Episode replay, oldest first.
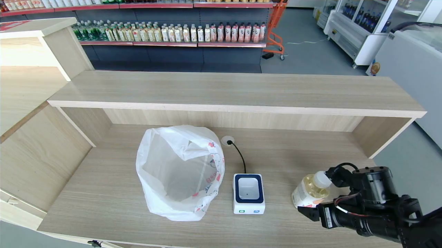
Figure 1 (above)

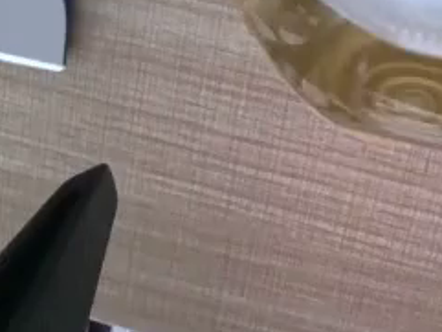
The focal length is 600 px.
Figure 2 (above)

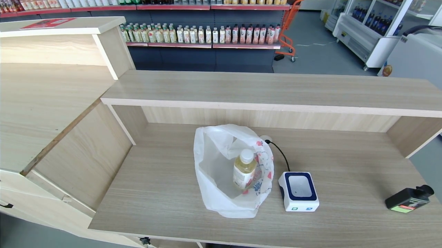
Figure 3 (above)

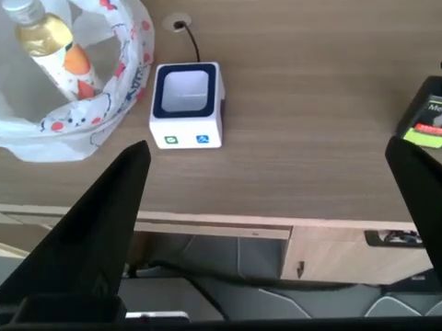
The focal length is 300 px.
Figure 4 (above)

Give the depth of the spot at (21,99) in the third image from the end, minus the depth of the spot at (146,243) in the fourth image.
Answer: -869 mm.
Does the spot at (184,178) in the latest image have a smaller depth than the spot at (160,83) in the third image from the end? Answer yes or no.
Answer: No.
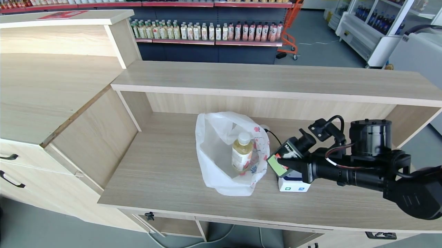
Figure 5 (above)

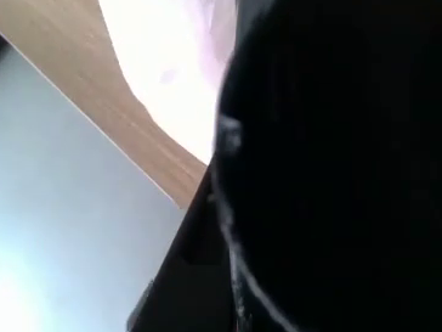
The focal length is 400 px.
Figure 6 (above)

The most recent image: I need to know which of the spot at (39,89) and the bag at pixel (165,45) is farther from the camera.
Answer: The spot at (39,89).
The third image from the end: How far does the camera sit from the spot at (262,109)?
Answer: 470 mm.
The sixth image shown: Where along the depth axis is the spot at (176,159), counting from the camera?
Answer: 388 mm.
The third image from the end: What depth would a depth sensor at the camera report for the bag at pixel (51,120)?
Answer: 385 mm.
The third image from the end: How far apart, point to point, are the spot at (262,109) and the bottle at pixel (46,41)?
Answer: 301 mm.
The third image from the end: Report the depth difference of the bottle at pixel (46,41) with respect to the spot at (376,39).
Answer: -119 mm.
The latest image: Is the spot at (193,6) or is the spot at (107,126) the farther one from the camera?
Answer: The spot at (107,126).
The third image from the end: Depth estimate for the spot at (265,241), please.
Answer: 1071 mm.
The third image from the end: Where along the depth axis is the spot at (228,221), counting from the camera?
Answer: 398 mm.
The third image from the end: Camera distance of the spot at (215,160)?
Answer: 433 mm.
